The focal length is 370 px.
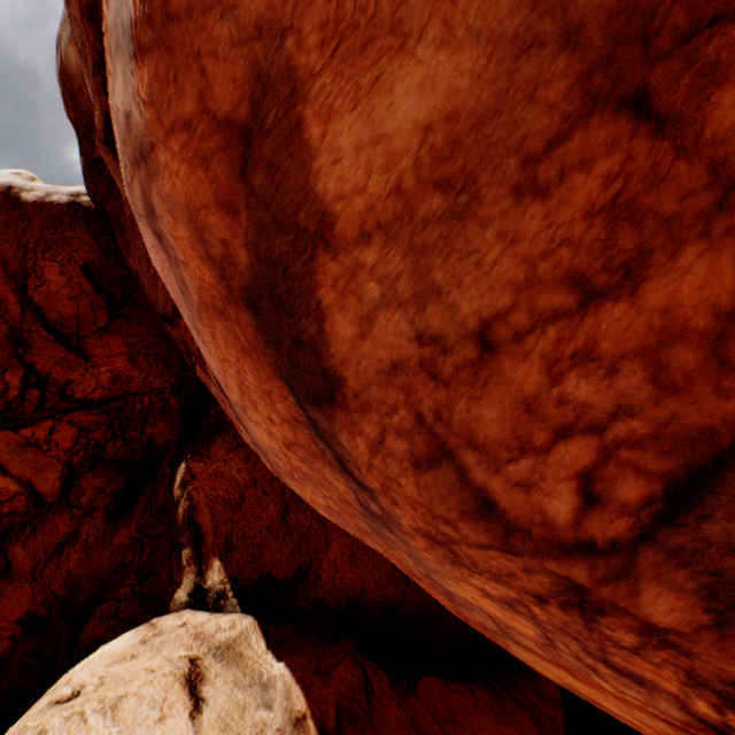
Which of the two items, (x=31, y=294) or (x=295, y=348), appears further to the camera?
(x=31, y=294)

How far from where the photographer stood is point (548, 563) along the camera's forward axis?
2.06 meters

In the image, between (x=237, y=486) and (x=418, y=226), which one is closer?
(x=418, y=226)

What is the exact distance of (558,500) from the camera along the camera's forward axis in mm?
2004

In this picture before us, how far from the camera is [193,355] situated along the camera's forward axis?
6.99 meters

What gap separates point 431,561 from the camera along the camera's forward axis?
3.12 metres

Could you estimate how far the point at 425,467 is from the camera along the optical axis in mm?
2375

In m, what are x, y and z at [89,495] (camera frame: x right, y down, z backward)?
(-8.43, 3.88, -11.12)

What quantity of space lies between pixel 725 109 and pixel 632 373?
3.95 ft

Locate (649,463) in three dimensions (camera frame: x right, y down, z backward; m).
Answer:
(1.39, 0.47, -1.82)

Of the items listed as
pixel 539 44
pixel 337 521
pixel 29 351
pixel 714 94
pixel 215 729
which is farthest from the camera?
pixel 29 351

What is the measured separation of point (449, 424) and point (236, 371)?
2.24 meters

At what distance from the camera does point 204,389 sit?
1421cm

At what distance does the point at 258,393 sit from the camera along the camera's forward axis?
135 inches

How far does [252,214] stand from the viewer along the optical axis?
8.11 feet

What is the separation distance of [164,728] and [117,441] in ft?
29.5

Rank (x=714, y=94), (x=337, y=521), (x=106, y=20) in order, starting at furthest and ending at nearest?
(x=337, y=521) → (x=106, y=20) → (x=714, y=94)

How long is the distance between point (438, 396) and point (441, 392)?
0.12 ft

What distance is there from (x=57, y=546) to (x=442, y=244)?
13062 mm

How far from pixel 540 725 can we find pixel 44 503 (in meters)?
13.8

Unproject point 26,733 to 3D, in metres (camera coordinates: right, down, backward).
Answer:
(-4.89, 5.25, -5.27)

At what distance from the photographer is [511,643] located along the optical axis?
3586mm

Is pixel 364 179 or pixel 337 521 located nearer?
pixel 364 179
